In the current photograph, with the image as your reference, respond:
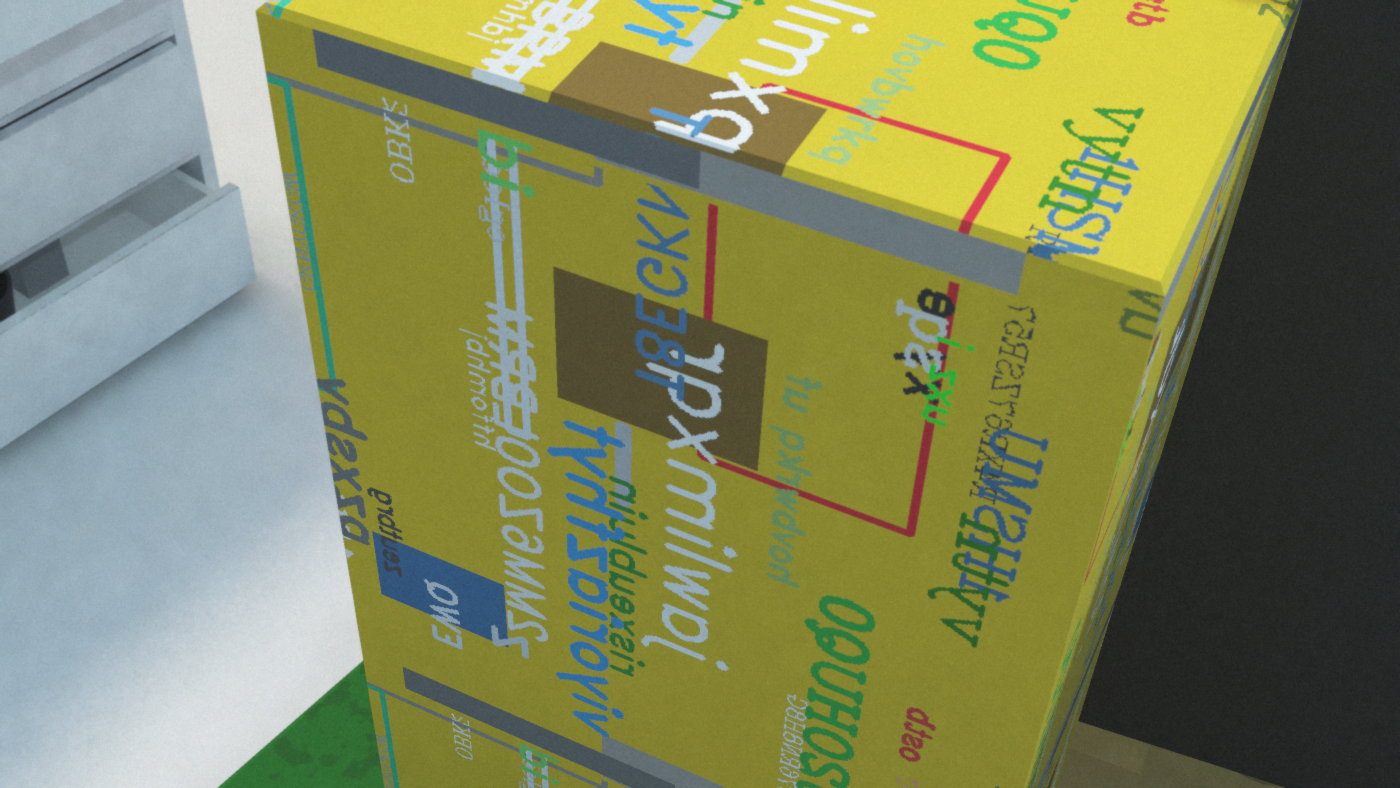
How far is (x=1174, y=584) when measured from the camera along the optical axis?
0.28m

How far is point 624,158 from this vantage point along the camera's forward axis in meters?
0.17

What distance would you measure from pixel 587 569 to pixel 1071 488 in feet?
0.22

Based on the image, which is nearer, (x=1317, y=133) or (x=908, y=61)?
(x=908, y=61)

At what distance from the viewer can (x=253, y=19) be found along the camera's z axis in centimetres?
190.9

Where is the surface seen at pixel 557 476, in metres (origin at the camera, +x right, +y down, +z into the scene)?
(-0.016, 0.009, 0.201)

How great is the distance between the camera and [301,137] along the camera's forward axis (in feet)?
0.60

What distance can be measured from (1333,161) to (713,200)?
10.1cm

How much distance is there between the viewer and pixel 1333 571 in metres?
0.27

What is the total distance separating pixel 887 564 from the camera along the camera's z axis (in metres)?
0.18

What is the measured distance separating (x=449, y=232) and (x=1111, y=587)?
0.348 ft

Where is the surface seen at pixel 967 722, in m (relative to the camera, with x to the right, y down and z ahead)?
(0.030, 0.037, 0.195)

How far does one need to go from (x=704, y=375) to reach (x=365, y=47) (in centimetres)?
4.7

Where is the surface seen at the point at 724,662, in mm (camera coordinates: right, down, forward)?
(3, 32, 209)

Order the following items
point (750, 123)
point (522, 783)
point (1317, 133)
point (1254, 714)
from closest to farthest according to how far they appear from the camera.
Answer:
point (750, 123)
point (1317, 133)
point (522, 783)
point (1254, 714)

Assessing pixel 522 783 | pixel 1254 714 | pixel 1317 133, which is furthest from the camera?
pixel 1254 714

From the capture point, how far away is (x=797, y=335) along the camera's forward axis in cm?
16.9

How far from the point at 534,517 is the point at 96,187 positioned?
52.25 inches

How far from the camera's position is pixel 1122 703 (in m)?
0.31

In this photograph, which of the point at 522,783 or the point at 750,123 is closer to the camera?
the point at 750,123

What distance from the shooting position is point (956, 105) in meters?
0.17

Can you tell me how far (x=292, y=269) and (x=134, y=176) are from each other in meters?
0.19

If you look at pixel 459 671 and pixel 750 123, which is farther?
pixel 459 671
